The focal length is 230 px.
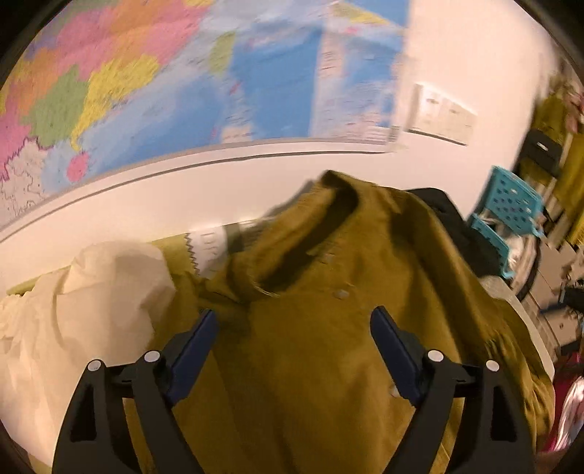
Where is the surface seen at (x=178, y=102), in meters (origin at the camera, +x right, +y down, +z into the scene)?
(-0.113, -0.147, 0.168)

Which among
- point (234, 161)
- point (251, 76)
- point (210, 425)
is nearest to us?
point (210, 425)

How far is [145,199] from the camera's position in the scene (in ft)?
0.705

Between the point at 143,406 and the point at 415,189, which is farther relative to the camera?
the point at 415,189

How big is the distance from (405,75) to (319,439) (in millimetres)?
455

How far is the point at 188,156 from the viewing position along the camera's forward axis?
211mm

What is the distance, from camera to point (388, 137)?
0.293 m

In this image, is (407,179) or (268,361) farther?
(407,179)

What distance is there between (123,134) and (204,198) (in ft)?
0.423

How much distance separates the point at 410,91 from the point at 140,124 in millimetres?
363

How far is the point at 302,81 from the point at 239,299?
254 mm

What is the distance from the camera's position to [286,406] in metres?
0.168

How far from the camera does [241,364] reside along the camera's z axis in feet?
0.630

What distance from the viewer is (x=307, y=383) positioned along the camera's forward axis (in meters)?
0.184

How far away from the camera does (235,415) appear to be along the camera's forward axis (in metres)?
0.154

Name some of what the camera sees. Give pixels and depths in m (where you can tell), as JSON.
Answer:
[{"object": "coloured map", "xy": [146, 84], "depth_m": 0.138}, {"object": "shirt", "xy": [329, 346], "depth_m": 0.209}, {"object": "black cloth", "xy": [449, 219]}, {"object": "printed label", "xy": [210, 252], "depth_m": 0.278}, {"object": "cream cloth", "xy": [80, 310]}]

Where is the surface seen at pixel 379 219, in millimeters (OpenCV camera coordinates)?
(109, -37, 259)

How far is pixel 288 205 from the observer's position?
0.310 m
